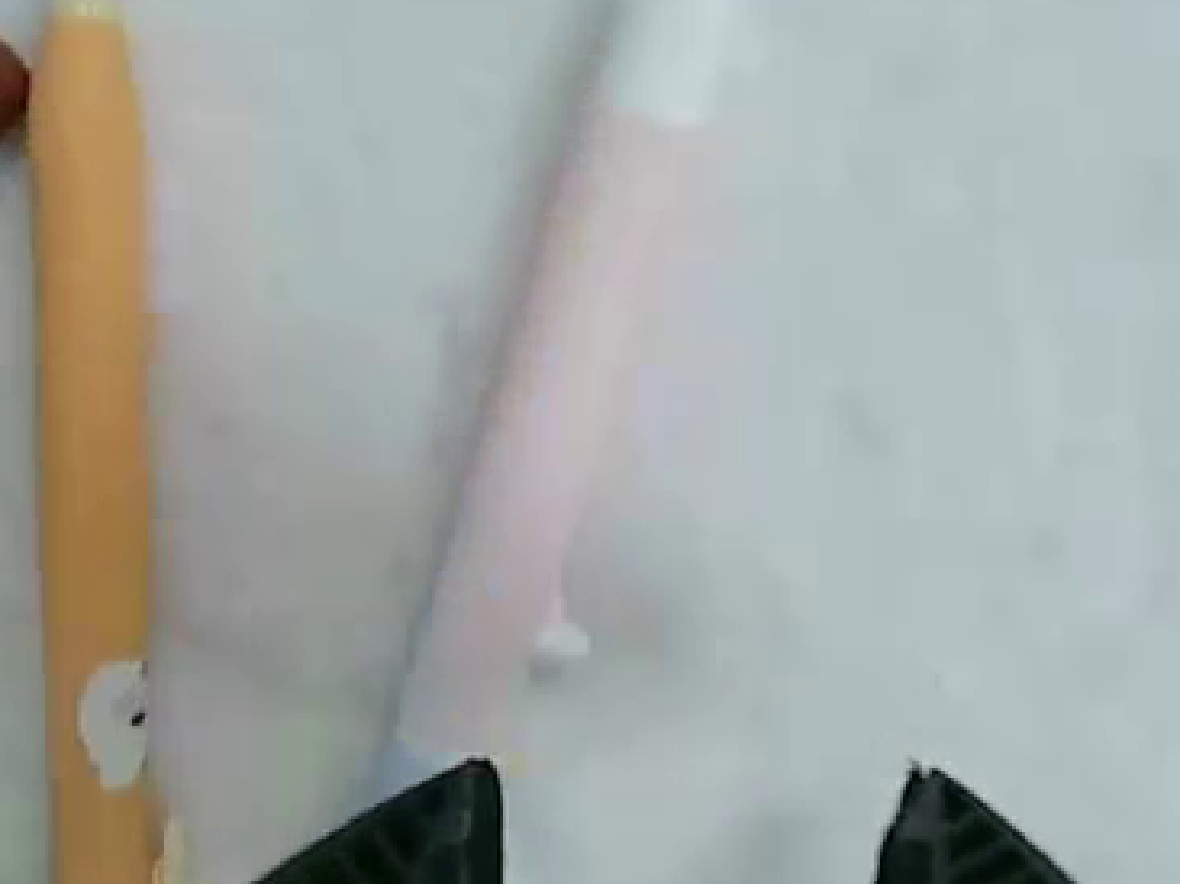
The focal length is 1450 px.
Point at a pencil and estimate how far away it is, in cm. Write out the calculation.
Position in the image: (85, 137)
Endpoints: (41, 489), (150, 487)
Size in pixels = √((150 - 41)² + (489 - 487)²) = 109 px
True size ≈ 1.3 cm
Depth = focal length × true size / size in pixels = 1450 × 1.3 / 109 = 17.3 cm
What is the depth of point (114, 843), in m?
0.18
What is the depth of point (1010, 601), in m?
0.17
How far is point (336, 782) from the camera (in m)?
0.18
